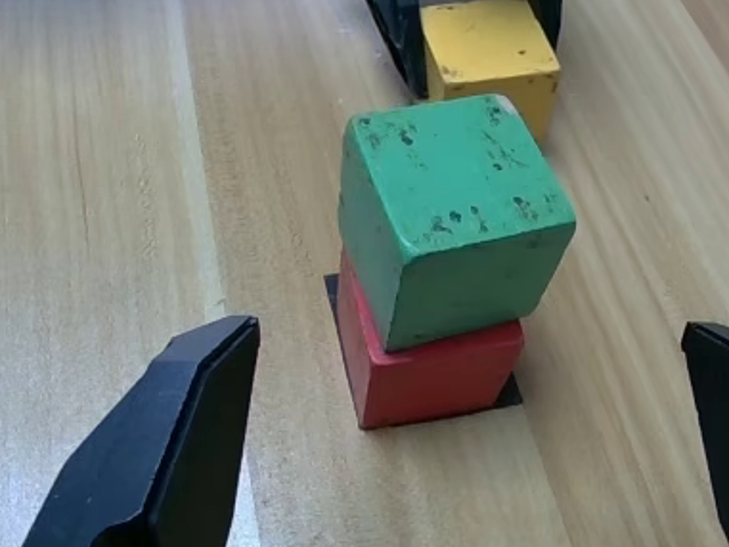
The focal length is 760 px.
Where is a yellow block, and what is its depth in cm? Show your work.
Position in the image: (488, 46)
Opposite edges: (429, 77), (557, 64)
Size in the image = sqrt((557 - 429)^2 + (77 - 64)^2) = 129 px
Physical size ≈ 4.3 cm
Depth = focal length * physical size / size in the image = 760 * 4.3 / 129 = 25.3 cm
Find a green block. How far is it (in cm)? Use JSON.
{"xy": [454, 213], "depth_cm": 15.8}
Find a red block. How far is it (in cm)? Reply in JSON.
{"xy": [454, 375], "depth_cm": 19.6}
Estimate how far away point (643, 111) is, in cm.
30.2
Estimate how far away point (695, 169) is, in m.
0.29
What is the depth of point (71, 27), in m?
0.28
